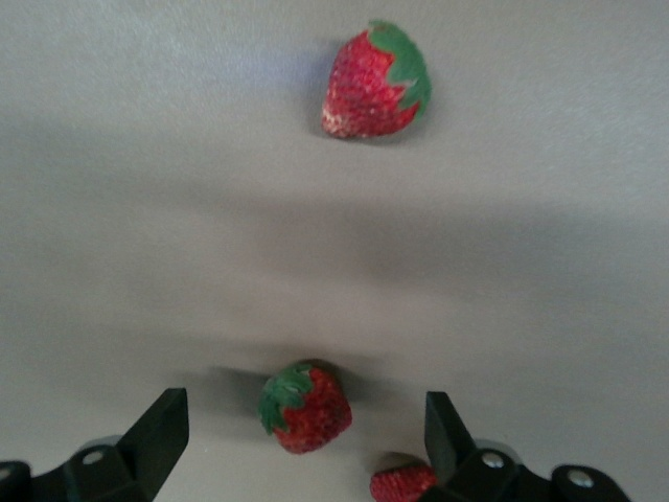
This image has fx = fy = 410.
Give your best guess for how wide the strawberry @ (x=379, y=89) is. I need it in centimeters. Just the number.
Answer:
3.1
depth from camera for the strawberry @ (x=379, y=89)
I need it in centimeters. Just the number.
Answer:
11.5
